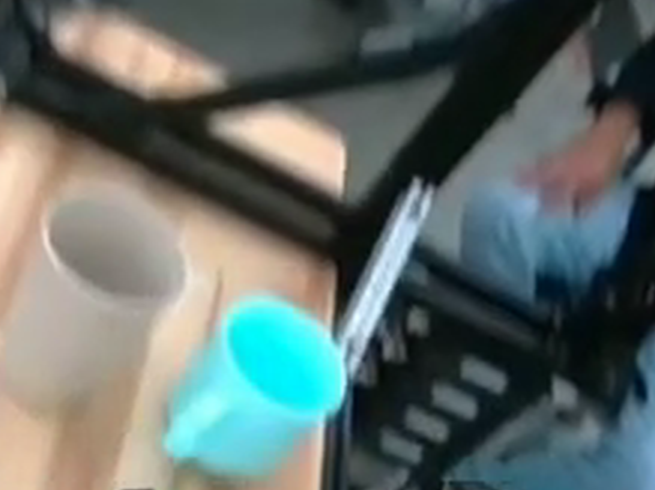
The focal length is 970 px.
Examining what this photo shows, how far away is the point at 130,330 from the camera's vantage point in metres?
0.54

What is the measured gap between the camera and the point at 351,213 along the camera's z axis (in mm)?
838

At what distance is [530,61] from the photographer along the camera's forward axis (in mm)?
717

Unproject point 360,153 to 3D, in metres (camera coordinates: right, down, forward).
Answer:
(0.029, -0.088, 0.999)

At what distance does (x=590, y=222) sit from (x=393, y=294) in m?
0.91

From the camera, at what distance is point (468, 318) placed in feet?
2.87

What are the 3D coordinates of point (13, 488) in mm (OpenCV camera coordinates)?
(-178, 138, 521)

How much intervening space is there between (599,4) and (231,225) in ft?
1.03

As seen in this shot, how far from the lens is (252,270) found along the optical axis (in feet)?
2.55

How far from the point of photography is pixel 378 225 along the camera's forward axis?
2.670 feet

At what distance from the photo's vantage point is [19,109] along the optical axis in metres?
0.75

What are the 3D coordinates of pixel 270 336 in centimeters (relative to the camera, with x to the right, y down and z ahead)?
(-3.7, 5.8, 60.7)

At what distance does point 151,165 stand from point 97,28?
0.17 meters

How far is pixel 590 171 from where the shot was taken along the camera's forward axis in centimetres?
170.1

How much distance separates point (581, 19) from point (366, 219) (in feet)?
0.75

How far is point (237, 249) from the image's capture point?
0.78m

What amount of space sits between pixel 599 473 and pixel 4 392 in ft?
3.93

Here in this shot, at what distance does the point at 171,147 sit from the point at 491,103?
25.3cm
